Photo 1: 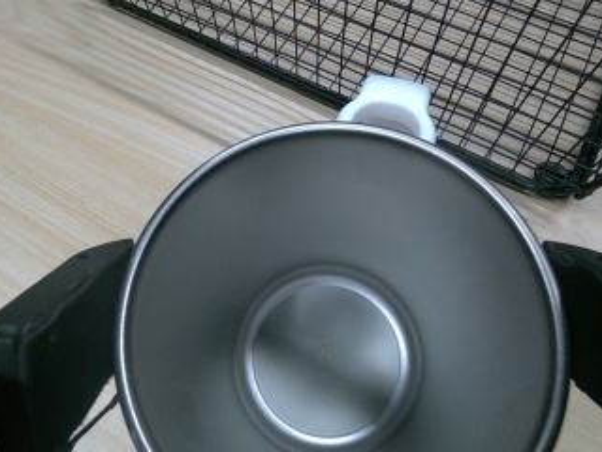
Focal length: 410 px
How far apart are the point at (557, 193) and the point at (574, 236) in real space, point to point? Around 2.1 cm, point to point.
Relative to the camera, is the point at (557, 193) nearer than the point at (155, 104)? Yep
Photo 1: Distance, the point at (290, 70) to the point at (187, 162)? Roughly 7.9 cm.
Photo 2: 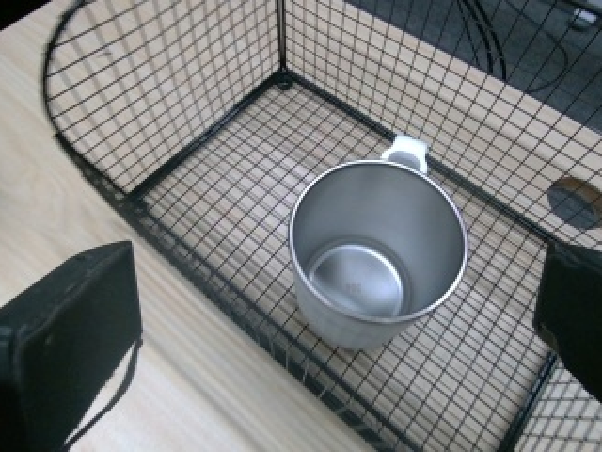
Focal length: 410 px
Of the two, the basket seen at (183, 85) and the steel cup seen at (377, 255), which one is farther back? Looks like the basket.
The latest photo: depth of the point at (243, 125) 36.7 cm, roughly.
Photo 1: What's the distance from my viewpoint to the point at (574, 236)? The camera is 18.7 cm from the point at (574, 236).
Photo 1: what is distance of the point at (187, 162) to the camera Around 21.4 cm.
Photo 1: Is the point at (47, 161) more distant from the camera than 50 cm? Nope
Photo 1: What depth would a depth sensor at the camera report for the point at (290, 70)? Roughly 23.1 cm from the viewpoint.
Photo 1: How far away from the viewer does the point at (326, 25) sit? It's about 24.5 cm away.
